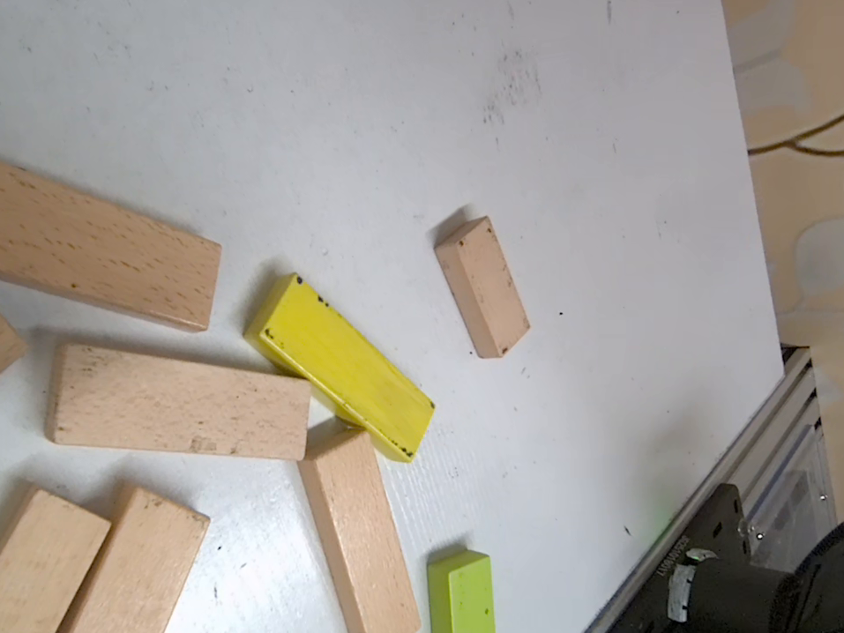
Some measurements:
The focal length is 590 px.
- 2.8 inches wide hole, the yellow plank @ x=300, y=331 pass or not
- Yep
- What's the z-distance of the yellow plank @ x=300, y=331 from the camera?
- That's 8.7 inches.
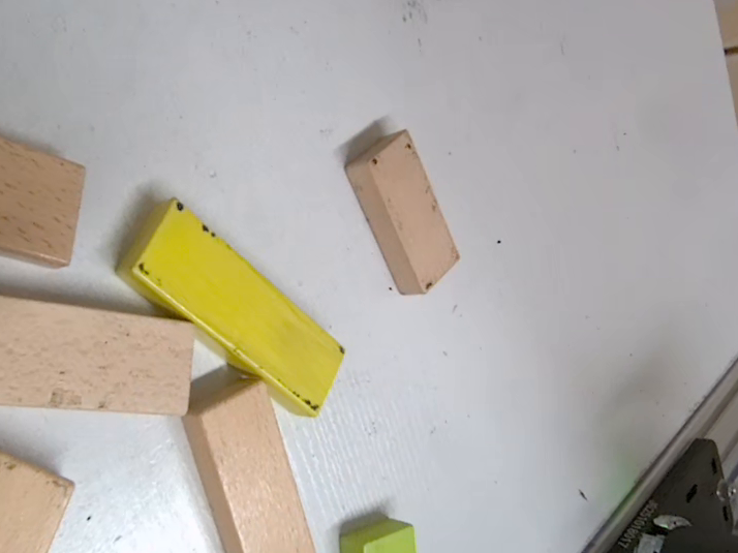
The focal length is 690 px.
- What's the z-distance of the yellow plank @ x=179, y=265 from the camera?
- That's 8.8 inches.
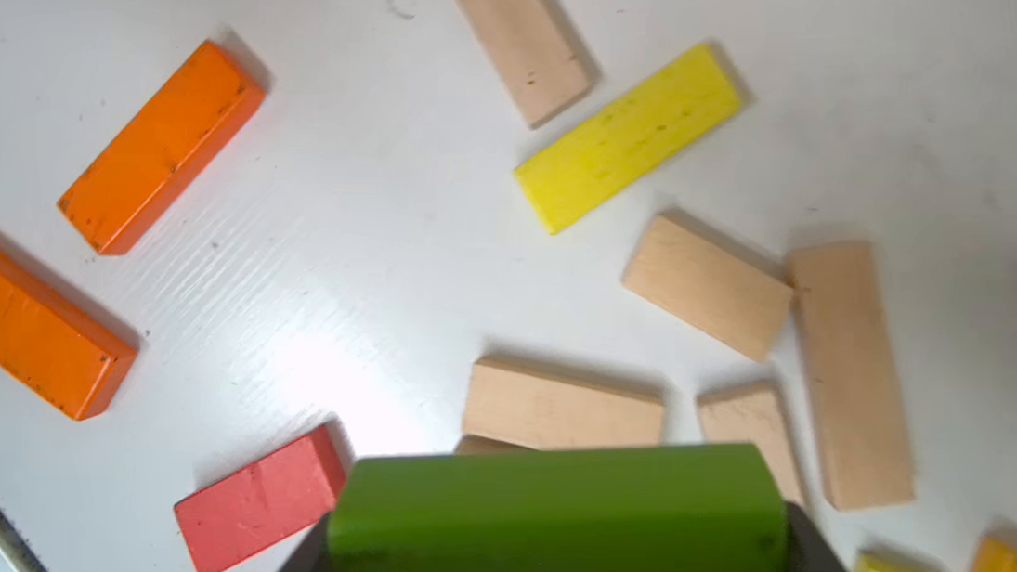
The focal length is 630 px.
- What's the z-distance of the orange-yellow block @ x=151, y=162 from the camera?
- That's 9.8 inches.
